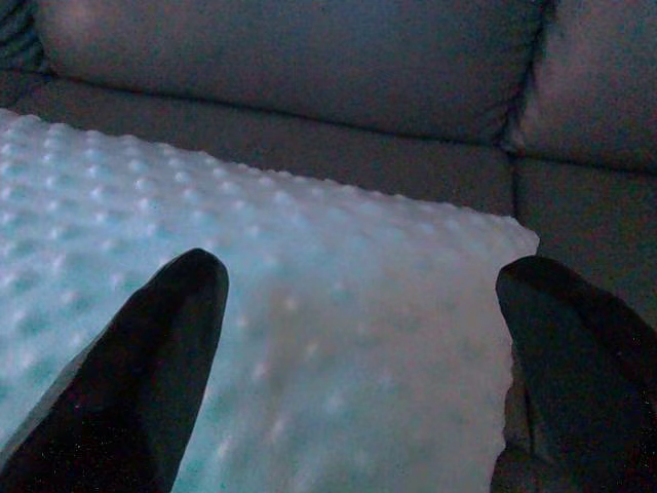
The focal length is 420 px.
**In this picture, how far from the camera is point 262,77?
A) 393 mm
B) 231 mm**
A)

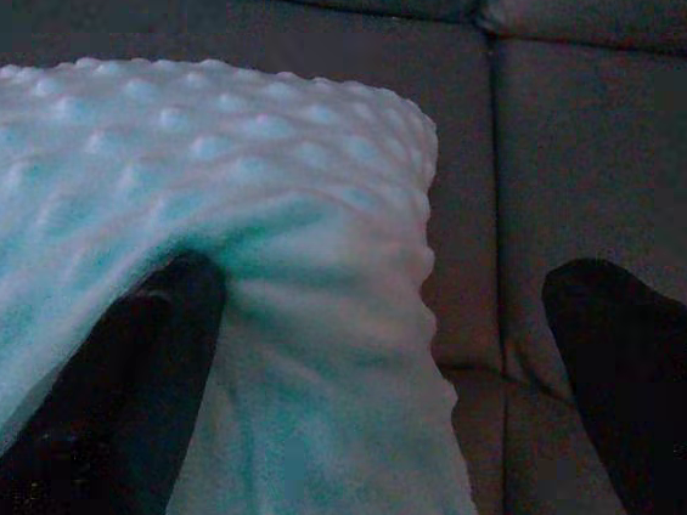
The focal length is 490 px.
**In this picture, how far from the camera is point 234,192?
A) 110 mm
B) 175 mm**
A)

